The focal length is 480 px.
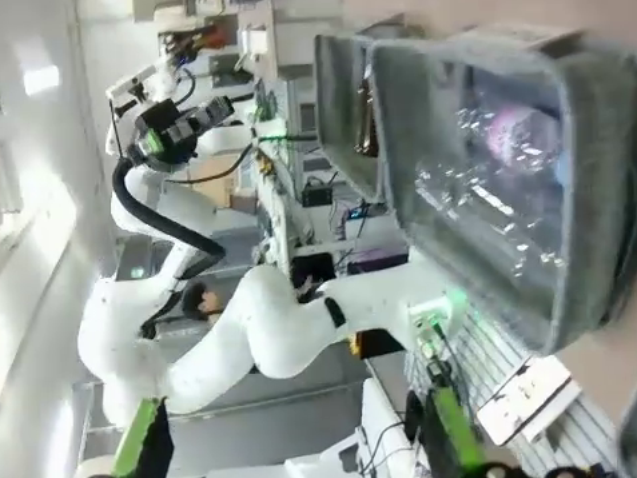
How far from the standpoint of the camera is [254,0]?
6.588 feet

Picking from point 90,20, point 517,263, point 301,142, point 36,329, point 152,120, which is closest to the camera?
point 517,263

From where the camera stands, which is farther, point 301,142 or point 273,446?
point 273,446

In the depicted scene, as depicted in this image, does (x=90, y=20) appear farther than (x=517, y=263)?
Yes

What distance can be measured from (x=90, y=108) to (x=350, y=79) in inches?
196.28

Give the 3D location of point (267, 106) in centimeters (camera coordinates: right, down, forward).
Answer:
(-25.4, -68.4, 239.5)

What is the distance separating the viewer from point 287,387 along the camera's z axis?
4243 millimetres

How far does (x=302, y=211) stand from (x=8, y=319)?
202.4 cm

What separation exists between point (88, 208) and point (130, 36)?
6.387 ft

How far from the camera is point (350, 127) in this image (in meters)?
0.84

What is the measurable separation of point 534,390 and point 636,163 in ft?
1.37

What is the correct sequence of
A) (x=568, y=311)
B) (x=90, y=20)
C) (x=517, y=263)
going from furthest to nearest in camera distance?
(x=90, y=20) > (x=517, y=263) > (x=568, y=311)

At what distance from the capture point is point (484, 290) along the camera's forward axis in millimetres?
414

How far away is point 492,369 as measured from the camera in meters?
0.77

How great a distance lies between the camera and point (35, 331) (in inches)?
115.78

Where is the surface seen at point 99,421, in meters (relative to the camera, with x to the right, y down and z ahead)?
(-1.901, 1.581, 3.671)

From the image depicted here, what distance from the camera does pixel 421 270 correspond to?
90.5 centimetres

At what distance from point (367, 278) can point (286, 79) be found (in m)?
1.56

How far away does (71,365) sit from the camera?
141.31 inches

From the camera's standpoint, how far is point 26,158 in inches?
126.23

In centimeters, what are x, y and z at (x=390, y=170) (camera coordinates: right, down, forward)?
(8.0, -7.7, 52.8)

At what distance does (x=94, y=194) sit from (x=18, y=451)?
10.385ft

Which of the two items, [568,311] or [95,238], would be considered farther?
[95,238]
